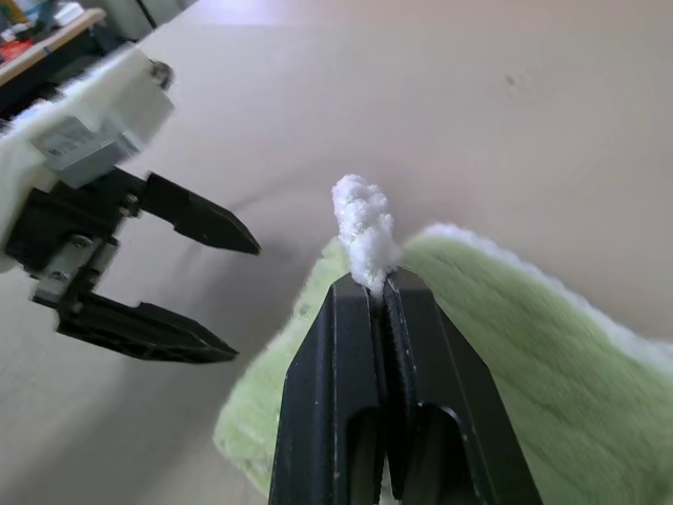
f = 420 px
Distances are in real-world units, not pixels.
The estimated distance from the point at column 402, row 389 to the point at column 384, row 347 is 0.01 m.
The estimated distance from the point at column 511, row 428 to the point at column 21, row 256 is 0.18 m.
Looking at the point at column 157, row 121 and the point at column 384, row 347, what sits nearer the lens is the point at column 384, row 347.
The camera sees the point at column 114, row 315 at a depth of 0.16 m.
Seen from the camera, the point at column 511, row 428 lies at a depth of 0.06 m.
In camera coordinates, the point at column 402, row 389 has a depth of 0.06 m.
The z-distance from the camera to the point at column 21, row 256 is 0.16 m.
